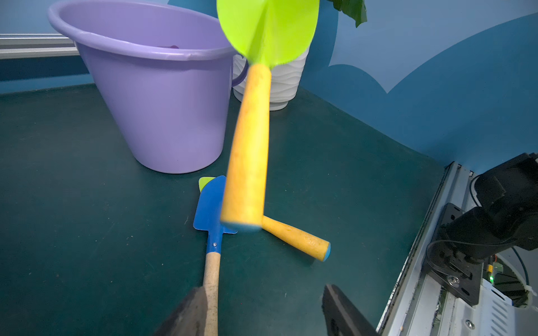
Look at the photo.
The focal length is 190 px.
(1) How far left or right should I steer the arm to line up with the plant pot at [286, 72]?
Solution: 4.9 centimeters right.
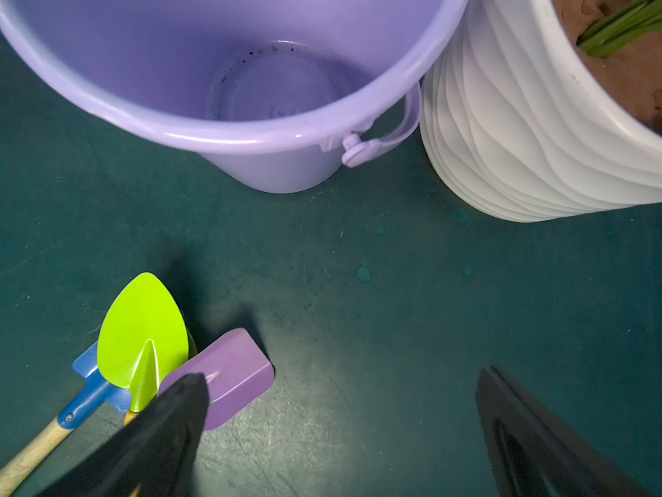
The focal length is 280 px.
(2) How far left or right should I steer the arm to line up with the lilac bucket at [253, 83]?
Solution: 8.7 centimeters left.
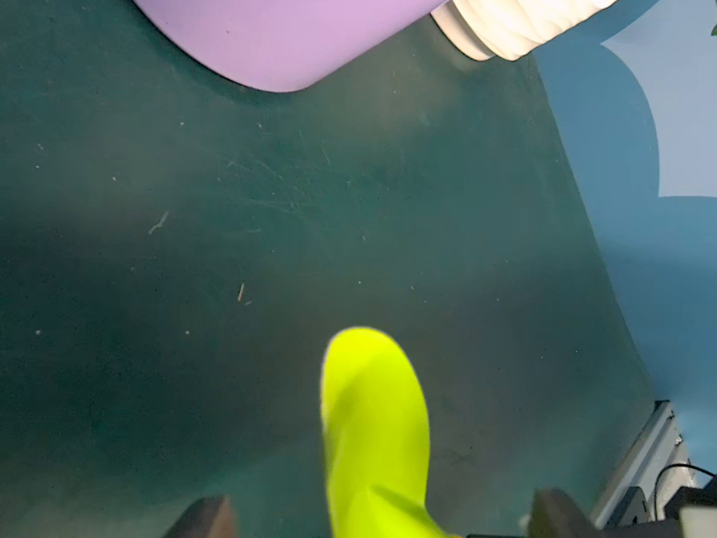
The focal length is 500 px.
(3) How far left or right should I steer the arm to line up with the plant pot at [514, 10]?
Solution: 11.7 centimeters right.
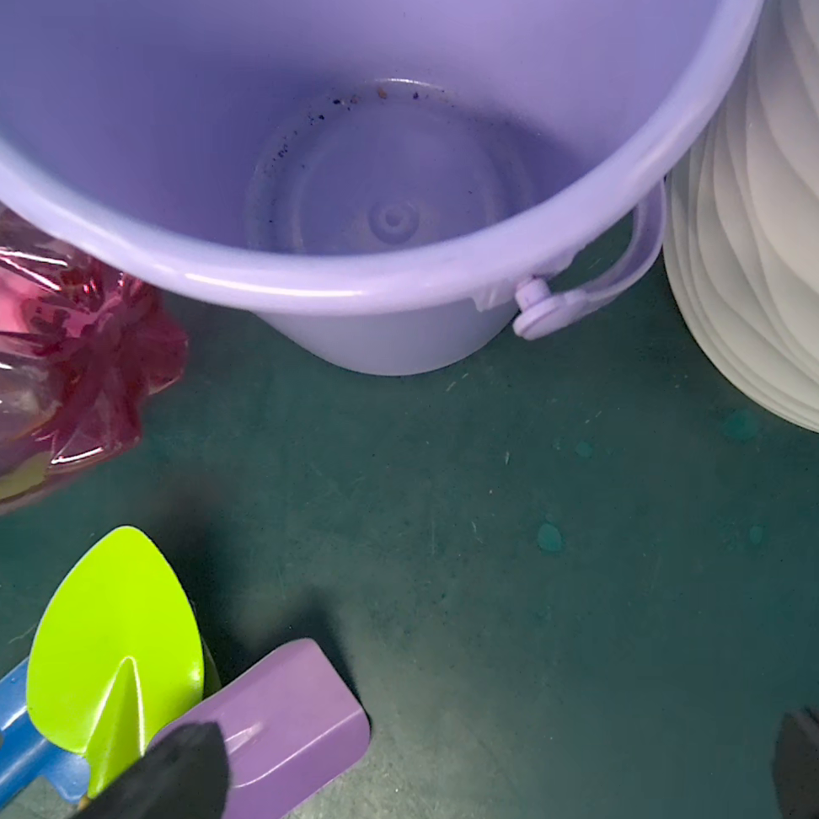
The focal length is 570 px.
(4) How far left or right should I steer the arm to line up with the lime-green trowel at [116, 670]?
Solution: 16.5 centimeters left.
